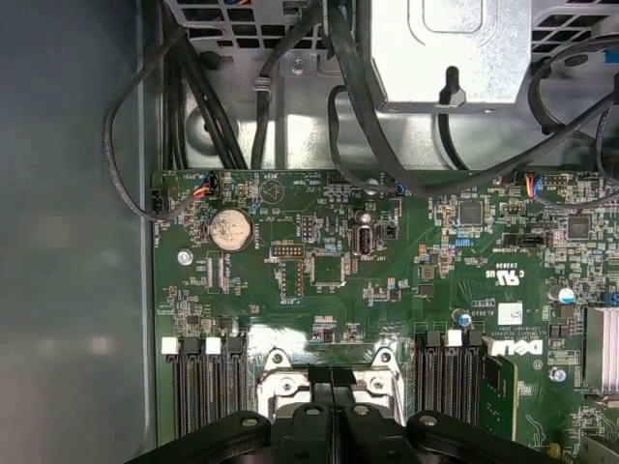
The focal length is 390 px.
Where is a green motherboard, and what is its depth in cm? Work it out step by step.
Pixel: (302, 263)
Edge pixels: (156, 309), (586, 318)
Apparent size = √((586 - 156)² + (318 - 309)²) = 430 px
Physical size ≈ 22.7 cm
Distance = focal length · physical size / apparent size = 390 · 22.7 / 430 = 20.6 cm
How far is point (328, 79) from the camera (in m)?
0.207
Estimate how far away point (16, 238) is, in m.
0.102
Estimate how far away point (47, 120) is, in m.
0.116
